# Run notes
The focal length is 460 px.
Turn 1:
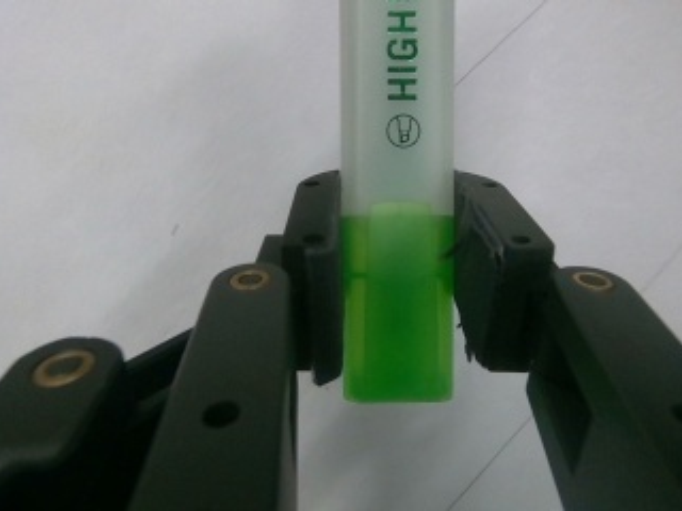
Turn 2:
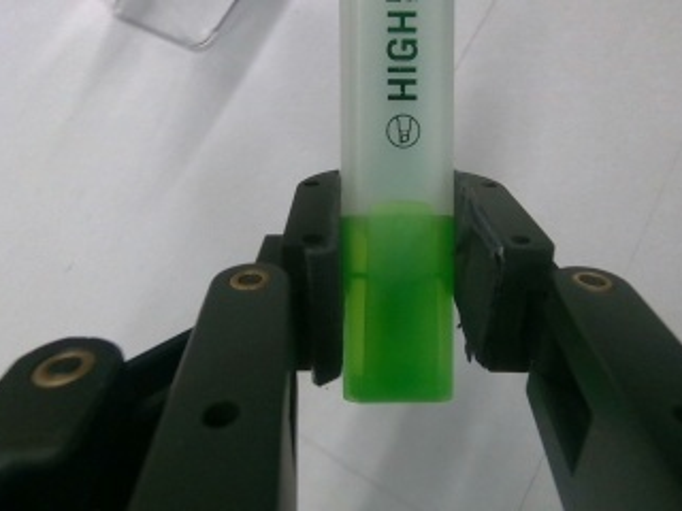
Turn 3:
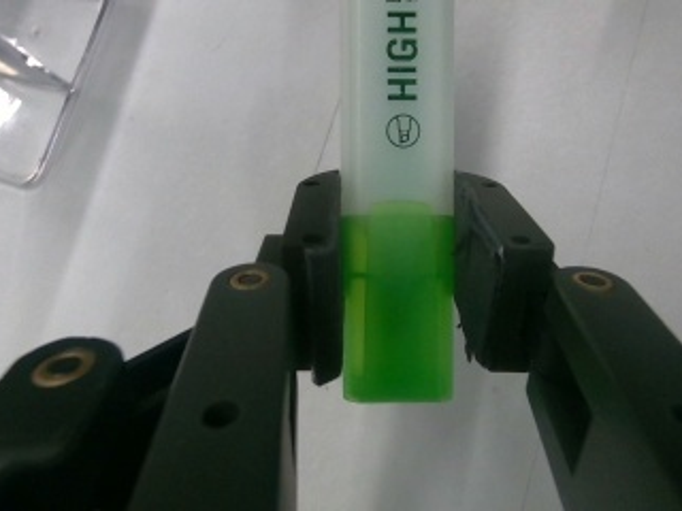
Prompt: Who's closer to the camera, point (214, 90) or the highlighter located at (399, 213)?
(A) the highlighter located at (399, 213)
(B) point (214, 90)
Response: A

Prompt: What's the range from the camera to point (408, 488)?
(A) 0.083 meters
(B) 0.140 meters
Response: B

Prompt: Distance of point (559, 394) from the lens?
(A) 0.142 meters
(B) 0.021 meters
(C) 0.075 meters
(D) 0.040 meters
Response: C

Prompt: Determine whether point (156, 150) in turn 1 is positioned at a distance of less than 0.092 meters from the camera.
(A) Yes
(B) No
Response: B

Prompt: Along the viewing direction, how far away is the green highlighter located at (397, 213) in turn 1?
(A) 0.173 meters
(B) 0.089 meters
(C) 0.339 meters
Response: B

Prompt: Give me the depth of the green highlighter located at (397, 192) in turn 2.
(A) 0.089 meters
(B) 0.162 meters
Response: A

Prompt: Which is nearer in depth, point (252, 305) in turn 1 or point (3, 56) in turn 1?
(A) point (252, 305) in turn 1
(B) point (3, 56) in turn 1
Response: A

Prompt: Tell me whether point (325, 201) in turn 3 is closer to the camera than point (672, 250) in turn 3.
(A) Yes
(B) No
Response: A

